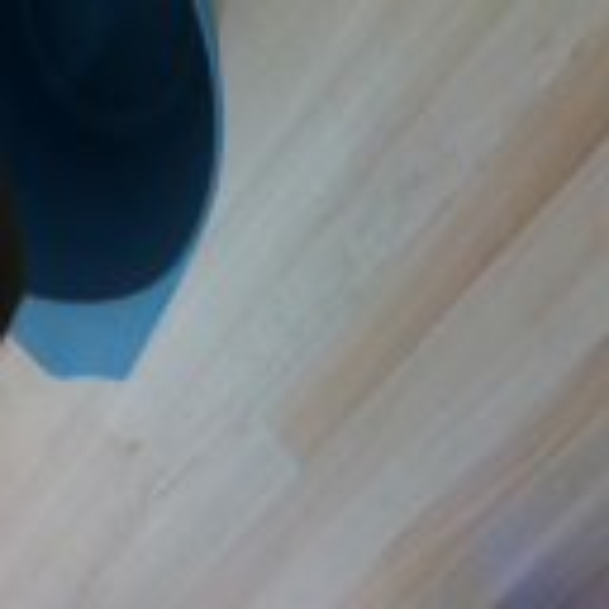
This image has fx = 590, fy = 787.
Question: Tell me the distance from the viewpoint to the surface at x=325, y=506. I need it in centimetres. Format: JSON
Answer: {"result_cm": 32.0}

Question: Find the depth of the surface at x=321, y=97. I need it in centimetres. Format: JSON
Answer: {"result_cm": 24.0}

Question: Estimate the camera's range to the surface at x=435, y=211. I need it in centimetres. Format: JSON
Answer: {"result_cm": 26.7}

